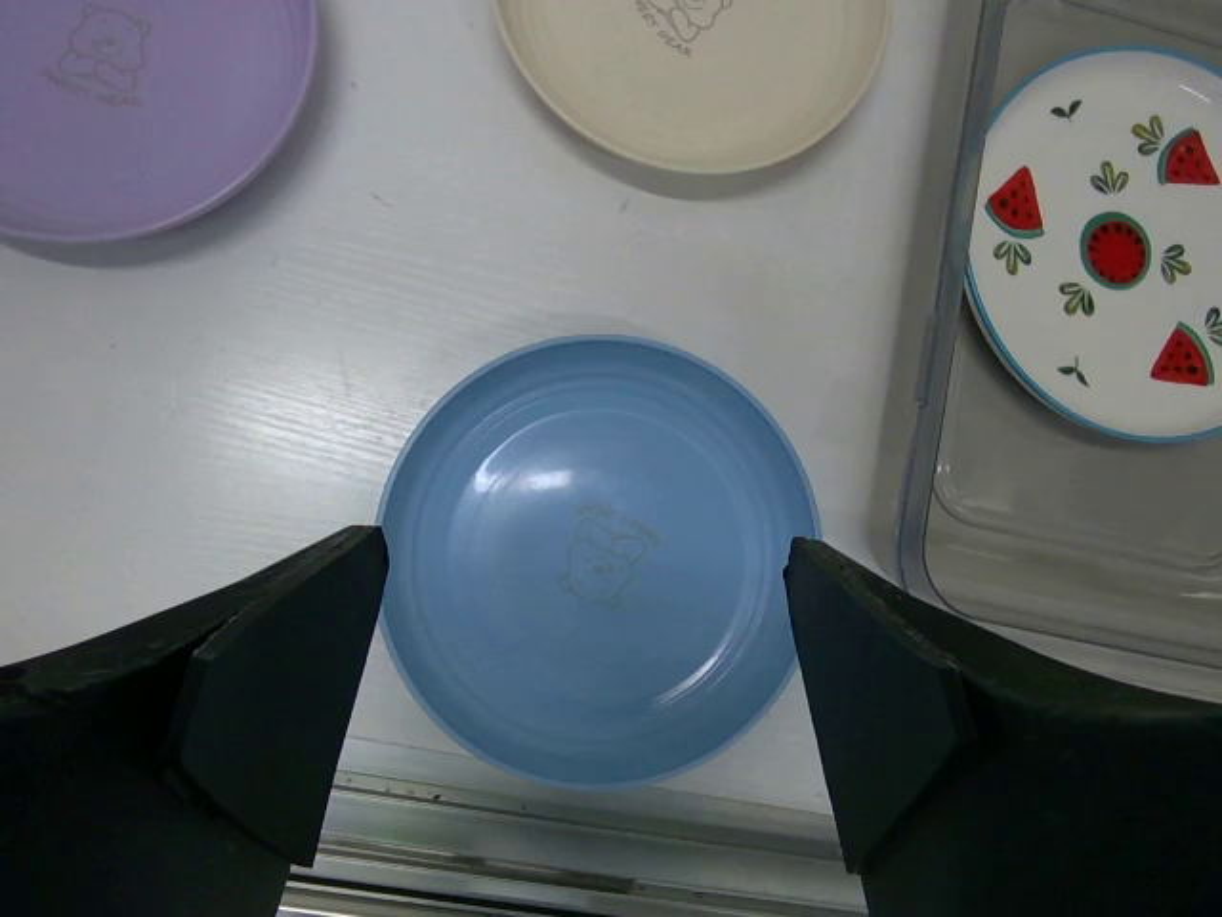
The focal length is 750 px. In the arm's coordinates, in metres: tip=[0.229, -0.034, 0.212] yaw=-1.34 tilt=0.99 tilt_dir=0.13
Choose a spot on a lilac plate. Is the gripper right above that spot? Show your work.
Lilac plate: pixel (142, 106)
Going straight down, the gripper lands at: (535, 544)
Gap right in the image ≈ -0.182 m
Gap up in the image ≈ 0.196 m
Image right, in the arm's axes = (cos(yaw), sin(yaw)) = (cos(-1.34), sin(-1.34)) = (0.229, -0.973)
Image up, in the arm's axes = (-sin(yaw), cos(yaw)) = (0.973, 0.229)
Move = gap right × image right + gap up × image up = -0.182 × (0.229, -0.973) + 0.196 × (0.973, 0.229) = (0.149, 0.222) m
Target = tip + move = (0.229, -0.034) + (0.149, 0.222) = (0.378, 0.188) m
Length of the move = √(0.149² + 0.222²) = 0.267 m
Lined up (within 0.02 m)? 0.267 ≥ 0.02, so no
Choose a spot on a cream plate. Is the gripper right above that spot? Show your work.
Cream plate: pixel (715, 86)
Going straight down, the gripper lands at: (535, 544)
Gap right in the image ≈ 0.085 m
Gap up in the image ≈ 0.229 m
Image right, in the arm's axes = (cos(yaw), sin(yaw)) = (cos(-1.34), sin(-1.34)) = (0.229, -0.973)
Image up, in the arm's axes = (-sin(yaw), cos(yaw)) = (0.973, 0.229)
Move = gap right × image right + gap up × image up = 0.085 × (0.229, -0.973) + 0.229 × (0.973, 0.229) = (0.242, -0.030) m
Target = tip + move = (0.229, -0.034) + (0.242, -0.030) = (0.471, -0.064) m
Length of the move = √(0.242² + (-0.030)²) = 0.244 m
Lined up (within 0.02 m)? 0.244 ≥ 0.02, so no
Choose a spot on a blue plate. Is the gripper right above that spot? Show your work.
Blue plate: pixel (592, 514)
Going straight down, the gripper lands at: (535, 544)
Gap right in the image ≈ 0.026 m
Gap up in the image ≈ 0.013 m
Image right, in the arm's axes = (cos(yaw), sin(yaw)) = (cos(-1.34), sin(-1.34)) = (0.229, -0.973)
Image up, in the arm's axes = (-sin(yaw), cos(yaw)) = (0.973, 0.229)
Move = gap right × image right + gap up × image up = 0.026 × (0.229, -0.973) + 0.013 × (0.973, 0.229) = (0.019, -0.022) m
Target = tip + move = (0.229, -0.034) + (0.019, -0.022) = (0.248, -0.056) m
Length of the move = √(0.019² + (-0.022)²) = 0.029 m
Lined up (within 0.02 m)? 0.029 ≥ 0.02, so no
